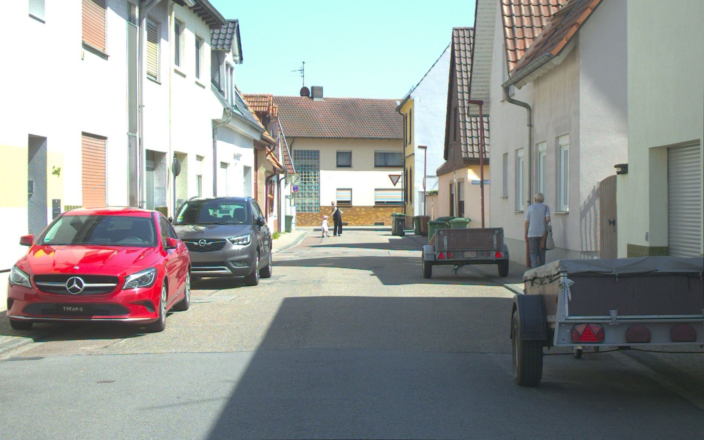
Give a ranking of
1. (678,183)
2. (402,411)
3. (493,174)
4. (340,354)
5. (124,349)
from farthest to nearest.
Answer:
1. (493,174)
2. (678,183)
3. (124,349)
4. (340,354)
5. (402,411)

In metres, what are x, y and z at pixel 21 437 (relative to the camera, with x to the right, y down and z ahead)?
(-2.17, 1.46, 8.31)

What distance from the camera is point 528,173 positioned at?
30.3 metres

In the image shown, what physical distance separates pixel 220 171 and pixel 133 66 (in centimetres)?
1095

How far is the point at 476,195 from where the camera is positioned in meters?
43.0

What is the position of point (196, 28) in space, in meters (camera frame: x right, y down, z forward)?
(-3.87, -4.70, 31.77)

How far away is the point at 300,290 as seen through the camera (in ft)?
68.6

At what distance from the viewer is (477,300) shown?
62.6 ft

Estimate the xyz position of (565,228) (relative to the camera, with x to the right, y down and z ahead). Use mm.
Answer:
(4279, 261, 24920)

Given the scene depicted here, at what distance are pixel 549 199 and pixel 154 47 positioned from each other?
8941 mm

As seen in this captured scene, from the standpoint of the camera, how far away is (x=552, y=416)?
8951 mm

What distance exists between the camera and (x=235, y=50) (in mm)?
37124

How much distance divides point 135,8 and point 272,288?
721 centimetres

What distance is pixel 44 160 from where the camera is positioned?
18.9 m

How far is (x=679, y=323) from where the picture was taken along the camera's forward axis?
8.97m

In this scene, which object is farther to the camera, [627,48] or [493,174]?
[493,174]

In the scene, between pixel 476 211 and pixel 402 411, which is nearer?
pixel 402 411

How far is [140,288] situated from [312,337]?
2.07m

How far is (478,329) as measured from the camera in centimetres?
1491

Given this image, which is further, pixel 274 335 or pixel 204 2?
pixel 204 2

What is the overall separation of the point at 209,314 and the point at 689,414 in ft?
28.9

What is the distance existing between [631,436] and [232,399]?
2.99 metres

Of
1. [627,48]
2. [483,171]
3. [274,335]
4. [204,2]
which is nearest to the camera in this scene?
[274,335]
